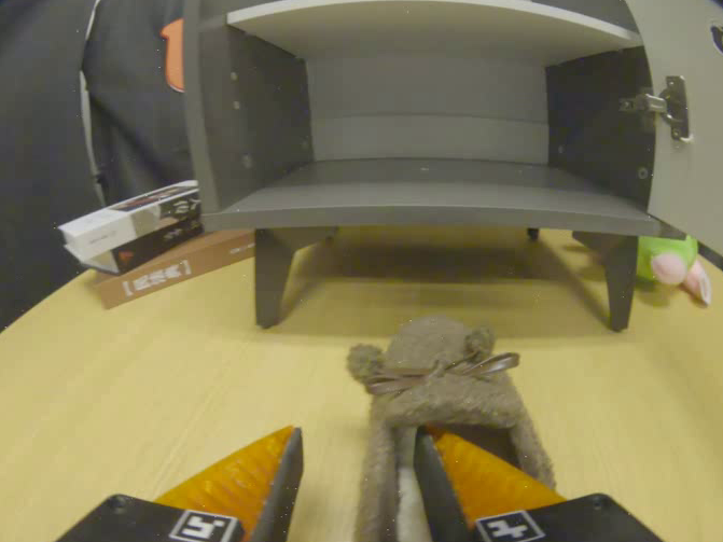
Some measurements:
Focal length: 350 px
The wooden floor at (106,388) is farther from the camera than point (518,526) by 18.2 cm.
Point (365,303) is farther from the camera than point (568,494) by 23.0 cm.
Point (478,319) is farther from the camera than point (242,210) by 8.2 cm.
